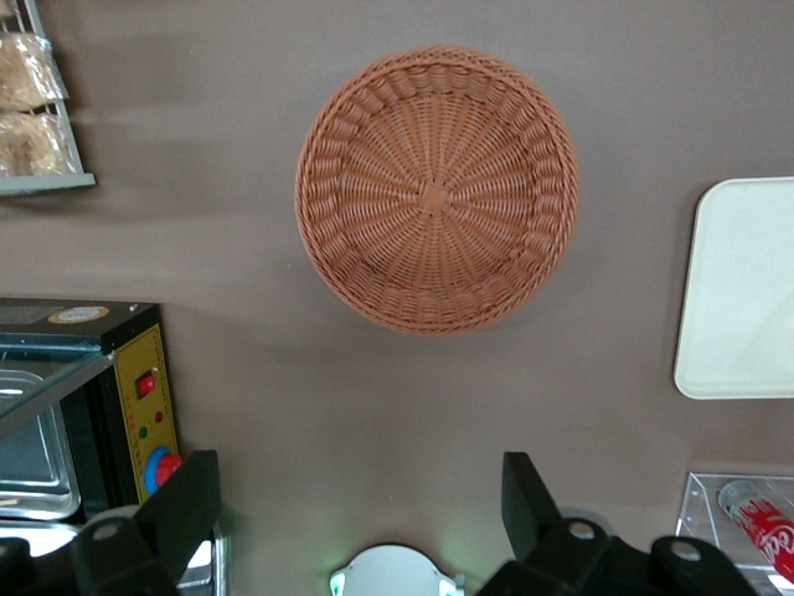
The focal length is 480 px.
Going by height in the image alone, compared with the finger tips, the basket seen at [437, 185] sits higher.
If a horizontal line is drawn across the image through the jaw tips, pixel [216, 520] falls below it.
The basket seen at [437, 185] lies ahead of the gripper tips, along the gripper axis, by 392 mm.
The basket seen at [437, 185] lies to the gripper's right.
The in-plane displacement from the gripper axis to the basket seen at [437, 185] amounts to 55 mm right and 120 mm up.
